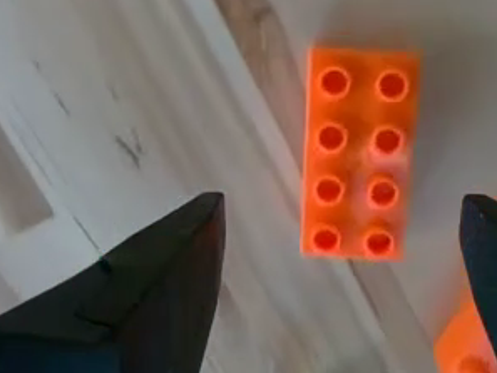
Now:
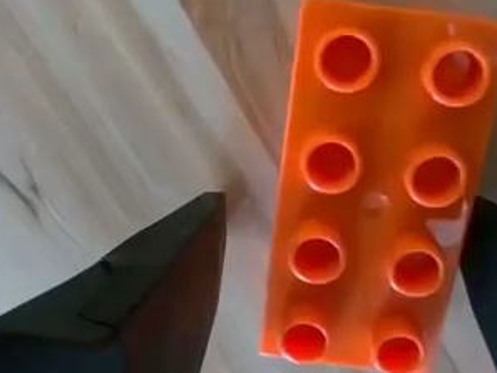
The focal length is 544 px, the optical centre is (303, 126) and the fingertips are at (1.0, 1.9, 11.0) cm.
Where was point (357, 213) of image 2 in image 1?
[347, 164]
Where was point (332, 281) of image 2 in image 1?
[338, 203]
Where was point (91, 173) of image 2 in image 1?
[173, 140]
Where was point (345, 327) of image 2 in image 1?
[348, 229]
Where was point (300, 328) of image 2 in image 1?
[322, 232]
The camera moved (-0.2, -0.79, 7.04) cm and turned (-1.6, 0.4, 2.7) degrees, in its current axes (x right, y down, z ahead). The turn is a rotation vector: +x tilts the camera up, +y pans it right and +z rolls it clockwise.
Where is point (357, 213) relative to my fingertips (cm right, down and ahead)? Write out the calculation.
Match in image 1: (347, 164)
Lens distortion: small
Corrected for the turn = (347, 164) rotated by (1.6, -0.4, -2.7) degrees = (344, 147)
Parallax in y = 147 − 213 = -66 px
Pixels from centre = 147 − 126 = 21 px
Depth = (focal length × move down − pixels from centre × move ahead) ÷ parallax = (544 × (-0.79) − 21 × 7.04) ÷ (-66) = (-429.76 − 147.84) ÷ (-66) = -577.6 ÷ (-66) = 8.8 cm
Right of the camera = (x − centre x) × depth ÷ focal length = (357 − 303) × 8.8 ÷ 544 = 0.9 cm
Down from the camera = (y − centre y) × depth ÷ focal length = (213 − 126) × 8.8 ÷ 544 = 1.4 cm
Offset = (right, down, depth) − fingertips = (0.9, 1.4, 8.8) − (1.0, 1.9, 11.0) = (-0.1, -0.5, -2.2) cm
Between the fingers? maybe
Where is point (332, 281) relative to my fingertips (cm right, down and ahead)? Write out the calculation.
Match in image 1: (338, 203)
Lens distortion: small
Corrected for the turn = (338, 203) rotated by (1.6, -0.4, -2.7) degrees = (337, 186)
Parallax in y = 186 − 281 = -95 px
Pixels from centre = 186 − 126 = 60 px
Depth = (focal length × move down − pixels from centre × move ahead) ÷ parallax = (544 × (-0.79) − 60 × 7.04) ÷ (-95) = (-429.76 − 422.4) ÷ (-95) = -852.16 ÷ (-95) = 9.0 cm
Right of the camera = (x − centre x) × depth ÷ focal length = (332 − 303) × 9.0 ÷ 544 = 0.5 cm
Down from the camera = (y − centre y) × depth ÷ focal length = (281 − 126) × 9.0 ÷ 544 = 2.6 cm
Offset = (right, down, depth) − fingertips = (0.5, 2.6, 9.0) − (1.0, 1.9, 11.0) = (-0.5, 0.7, -2.0) cm
Between the fingers? yes
